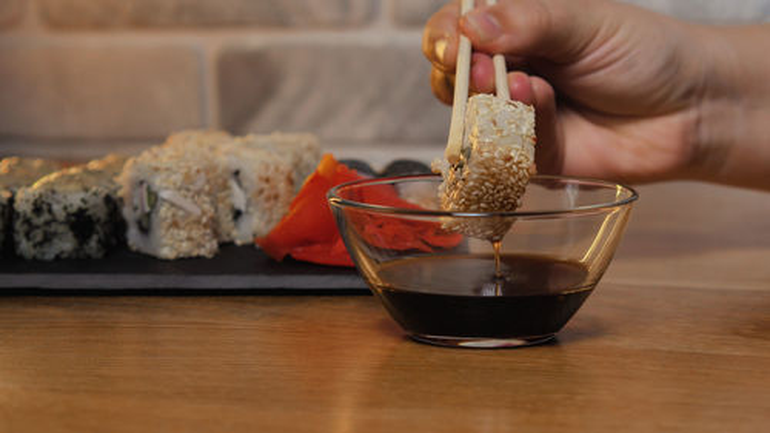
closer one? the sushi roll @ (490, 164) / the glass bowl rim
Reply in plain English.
It looks like the sushi roll is nearer.
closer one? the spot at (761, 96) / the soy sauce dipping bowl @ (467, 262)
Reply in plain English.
It looks like the soy sauce dipping bowl @ (467, 262) is nearer.
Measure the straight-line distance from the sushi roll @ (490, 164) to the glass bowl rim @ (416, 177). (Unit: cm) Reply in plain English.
Just about 6.5 cm.
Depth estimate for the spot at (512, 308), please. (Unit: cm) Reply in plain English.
I'd estimate 39.9 cm.
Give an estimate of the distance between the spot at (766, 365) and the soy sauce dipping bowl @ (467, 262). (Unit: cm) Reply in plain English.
I get 9.8 cm.
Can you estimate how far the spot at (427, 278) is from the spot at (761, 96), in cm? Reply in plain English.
That's roughly 28.9 cm.
